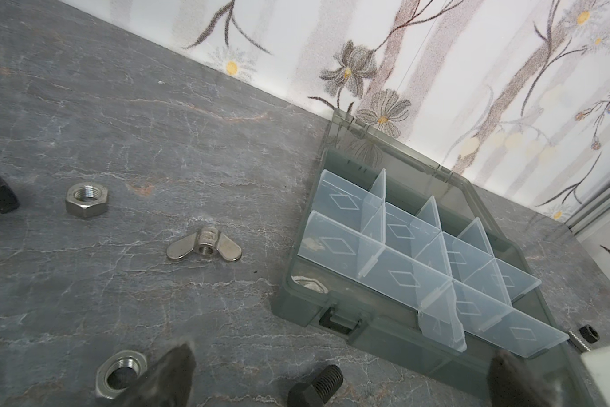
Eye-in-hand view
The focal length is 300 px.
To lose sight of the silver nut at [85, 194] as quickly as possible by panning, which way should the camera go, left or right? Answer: right
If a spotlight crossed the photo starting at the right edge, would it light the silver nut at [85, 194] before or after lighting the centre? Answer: after
